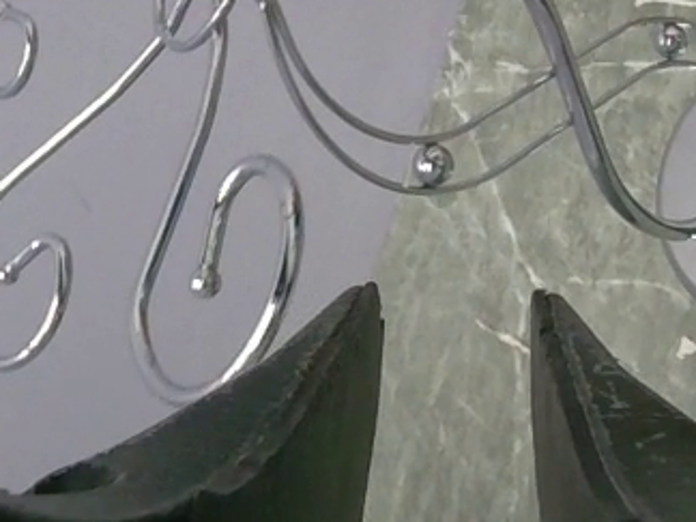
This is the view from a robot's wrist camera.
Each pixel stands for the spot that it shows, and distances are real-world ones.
- d(the spot at x=531, y=256, the spot at x=656, y=441): 0.491 m
- d(the spot at x=52, y=243, the spot at x=147, y=157): 0.074 m
- d(the spot at x=145, y=258, the spot at x=46, y=256): 0.058 m
- closer to camera (the spot at x=147, y=157 vs the spot at x=679, y=87): the spot at x=679, y=87
- deeper of the spot at x=656, y=441 and the spot at x=145, y=258: the spot at x=145, y=258
- measured depth of the spot at x=531, y=256: 0.566 m
- the spot at x=52, y=243 camera depth: 0.569 m
